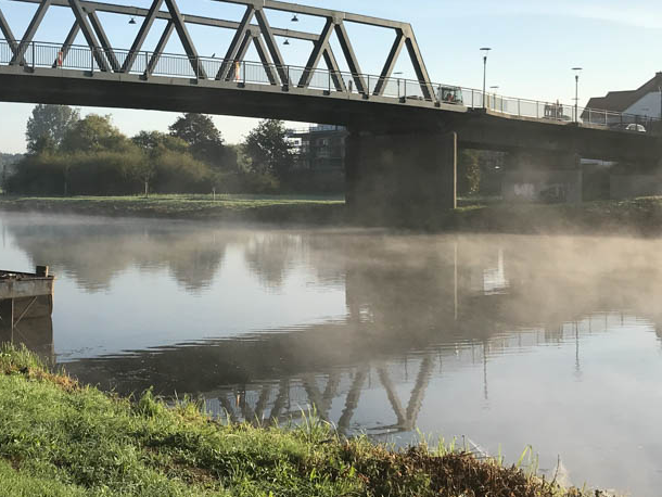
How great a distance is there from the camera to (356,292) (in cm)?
2985

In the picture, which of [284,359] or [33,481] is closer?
[33,481]

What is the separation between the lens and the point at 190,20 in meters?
43.5

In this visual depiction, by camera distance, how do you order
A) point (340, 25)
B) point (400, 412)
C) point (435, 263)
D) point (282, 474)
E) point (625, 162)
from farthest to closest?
1. point (625, 162)
2. point (340, 25)
3. point (435, 263)
4. point (400, 412)
5. point (282, 474)

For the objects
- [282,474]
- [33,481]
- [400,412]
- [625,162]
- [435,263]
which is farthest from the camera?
[625,162]

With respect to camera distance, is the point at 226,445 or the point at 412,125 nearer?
the point at 226,445

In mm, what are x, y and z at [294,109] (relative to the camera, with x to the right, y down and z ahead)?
(-1969, -7437, 49271)

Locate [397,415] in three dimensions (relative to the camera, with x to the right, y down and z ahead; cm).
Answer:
(97, 251, 1460)

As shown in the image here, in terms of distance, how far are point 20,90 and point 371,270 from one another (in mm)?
16300

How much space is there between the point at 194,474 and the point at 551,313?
61.1 feet

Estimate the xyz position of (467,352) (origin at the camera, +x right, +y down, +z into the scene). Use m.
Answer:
(2.78, 2.14, 20.27)

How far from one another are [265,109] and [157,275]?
16.0 m

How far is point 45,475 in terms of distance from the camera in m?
7.91

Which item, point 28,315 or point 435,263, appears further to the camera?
point 435,263

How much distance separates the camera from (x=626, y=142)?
69.6 metres

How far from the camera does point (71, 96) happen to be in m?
39.2

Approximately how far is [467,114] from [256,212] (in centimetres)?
2286

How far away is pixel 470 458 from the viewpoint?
10.0m

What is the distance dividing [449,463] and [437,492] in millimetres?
805

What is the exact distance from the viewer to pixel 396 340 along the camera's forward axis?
850 inches

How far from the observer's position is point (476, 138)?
61.5 meters

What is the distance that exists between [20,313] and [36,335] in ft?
2.60

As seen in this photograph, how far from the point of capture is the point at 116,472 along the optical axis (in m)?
8.31
